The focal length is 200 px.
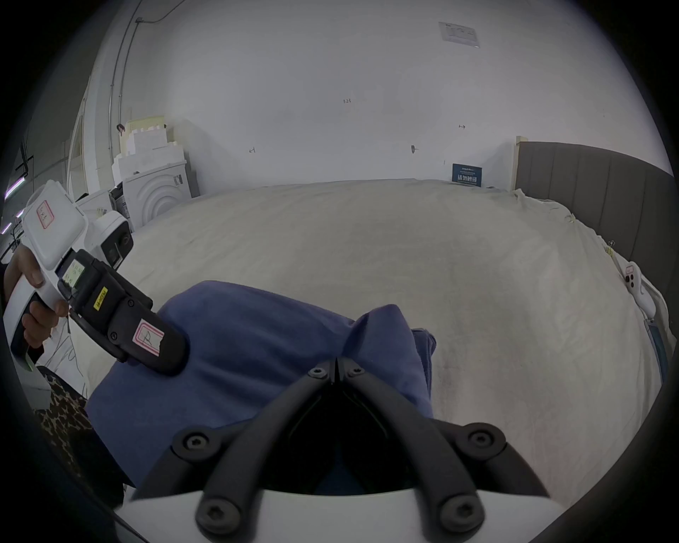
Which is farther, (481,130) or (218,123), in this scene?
(218,123)

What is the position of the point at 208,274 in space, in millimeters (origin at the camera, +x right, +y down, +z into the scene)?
(-189, 3, 251)

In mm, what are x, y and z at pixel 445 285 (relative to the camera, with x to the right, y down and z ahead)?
(117, 15, 203)

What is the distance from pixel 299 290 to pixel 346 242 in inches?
4.69

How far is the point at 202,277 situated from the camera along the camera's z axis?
24.6cm

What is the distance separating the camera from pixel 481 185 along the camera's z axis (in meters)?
0.876

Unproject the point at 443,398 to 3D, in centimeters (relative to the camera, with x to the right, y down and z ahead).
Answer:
(6.9, 8.5, 10.6)

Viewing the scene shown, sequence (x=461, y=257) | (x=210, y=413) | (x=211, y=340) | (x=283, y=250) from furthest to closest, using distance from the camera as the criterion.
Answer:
1. (x=283, y=250)
2. (x=461, y=257)
3. (x=211, y=340)
4. (x=210, y=413)

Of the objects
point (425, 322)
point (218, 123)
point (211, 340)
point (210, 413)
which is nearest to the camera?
point (210, 413)

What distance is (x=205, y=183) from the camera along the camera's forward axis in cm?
128.1

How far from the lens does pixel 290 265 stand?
25.9 centimetres

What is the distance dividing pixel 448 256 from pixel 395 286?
0.105m

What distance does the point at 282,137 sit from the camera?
1.006 metres

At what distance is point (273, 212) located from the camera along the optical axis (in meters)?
0.476

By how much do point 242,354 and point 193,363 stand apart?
0.045 m

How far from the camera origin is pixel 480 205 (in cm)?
44.9

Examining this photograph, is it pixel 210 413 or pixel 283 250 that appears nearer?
pixel 210 413

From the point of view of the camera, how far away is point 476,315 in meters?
0.162

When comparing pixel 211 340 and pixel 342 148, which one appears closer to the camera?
pixel 211 340

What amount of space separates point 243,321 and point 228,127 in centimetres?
153.3

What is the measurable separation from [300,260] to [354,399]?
0.706 ft

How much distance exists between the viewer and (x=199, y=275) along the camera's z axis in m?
0.249

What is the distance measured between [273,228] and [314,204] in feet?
0.562
